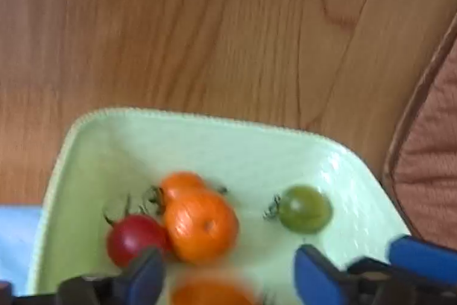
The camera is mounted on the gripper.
Which side edge of the frame is the pale green basket near [115, 153] farthest from: left or right?
(a) right
(b) left
a
Of two statements, 'the pale green basket near [115, 153] is left of the centre' and 'the pale green basket near [115, 153] is right of the centre', which is false, the first or the second?
(a) the first
(b) the second
b
